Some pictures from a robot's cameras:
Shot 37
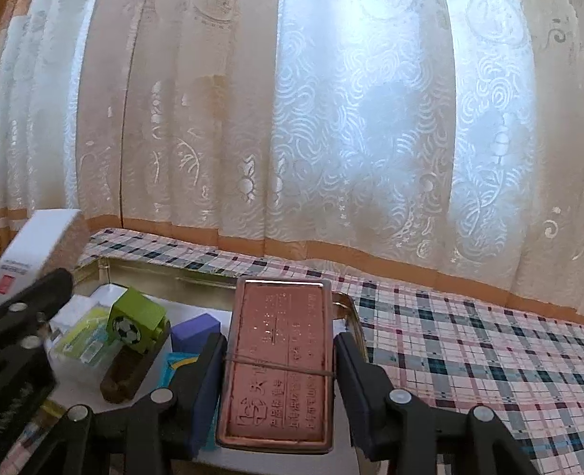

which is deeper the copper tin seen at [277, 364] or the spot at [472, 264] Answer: The spot at [472, 264]
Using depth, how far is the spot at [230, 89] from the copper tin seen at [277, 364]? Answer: 41.1 centimetres
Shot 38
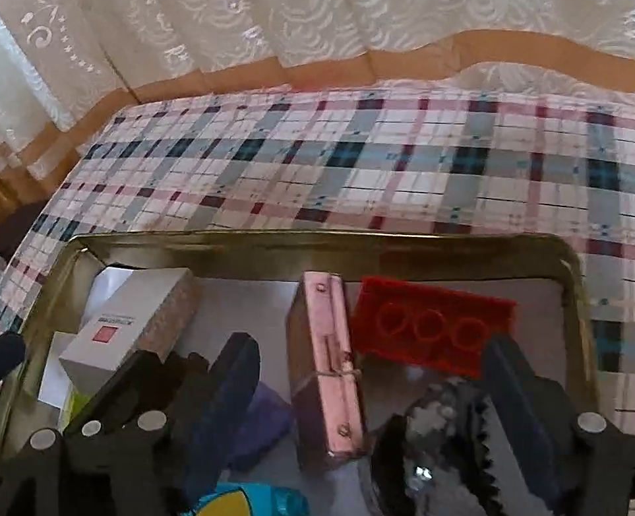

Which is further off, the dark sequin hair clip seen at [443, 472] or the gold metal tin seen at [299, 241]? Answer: The gold metal tin
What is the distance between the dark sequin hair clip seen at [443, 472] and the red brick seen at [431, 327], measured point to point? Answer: 5.7 centimetres
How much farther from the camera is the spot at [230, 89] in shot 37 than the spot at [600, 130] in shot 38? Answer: 18.7 centimetres
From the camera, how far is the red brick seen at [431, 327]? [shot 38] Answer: 15.1 centimetres
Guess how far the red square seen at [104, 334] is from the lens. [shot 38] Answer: 17.1 centimetres
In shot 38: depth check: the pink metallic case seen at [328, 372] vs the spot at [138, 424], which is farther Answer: The pink metallic case seen at [328, 372]
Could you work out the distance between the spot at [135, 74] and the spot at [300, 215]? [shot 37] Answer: 40.2 centimetres
